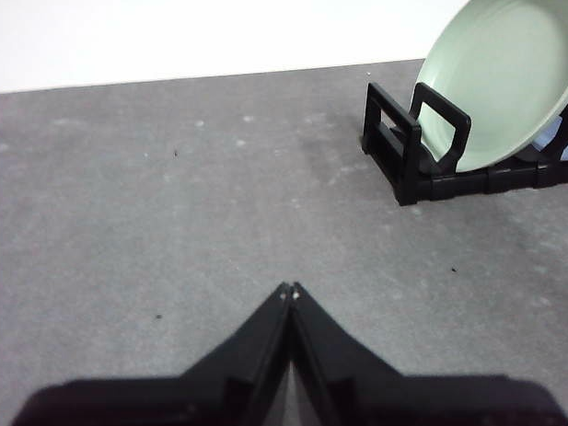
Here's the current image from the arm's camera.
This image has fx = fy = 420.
### Report the depth value at the green plate @ (499,83). Report lengths in m.
Approximately 0.393 m.

### Along the viewing direction, how far away is pixel (202,175) in m?
0.433 m or so.

### Estimate the true distance between pixel (481,262) and the green plate @ (499,83). Report lengths in m.
0.184 m or so.

### distance camera pixel (268,5)
Report lengths in m.
About 0.657 m.

### If I'm looking through this camera, how far away is pixel (93,209) in m?
Depth: 0.386 m.

### what is distance of pixel (130,247) to the camera
Report lengths in m.
Maybe 0.341 m.

